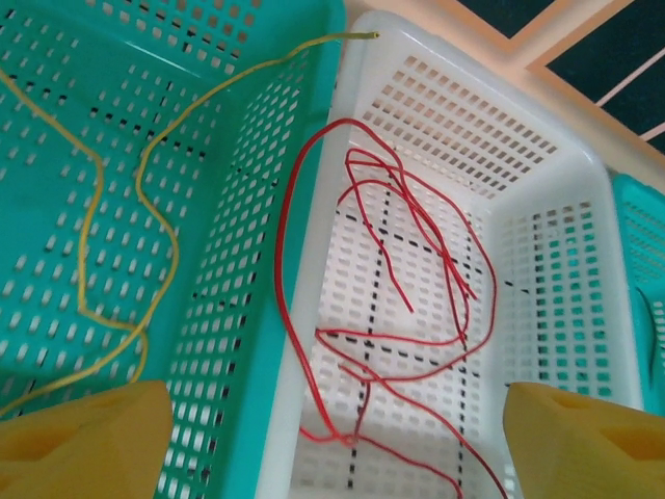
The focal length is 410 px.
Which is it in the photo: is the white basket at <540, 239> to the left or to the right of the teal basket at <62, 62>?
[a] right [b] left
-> [a] right
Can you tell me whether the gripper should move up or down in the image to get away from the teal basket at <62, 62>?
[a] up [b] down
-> [b] down
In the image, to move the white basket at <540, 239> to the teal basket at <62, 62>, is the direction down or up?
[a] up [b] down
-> [a] up
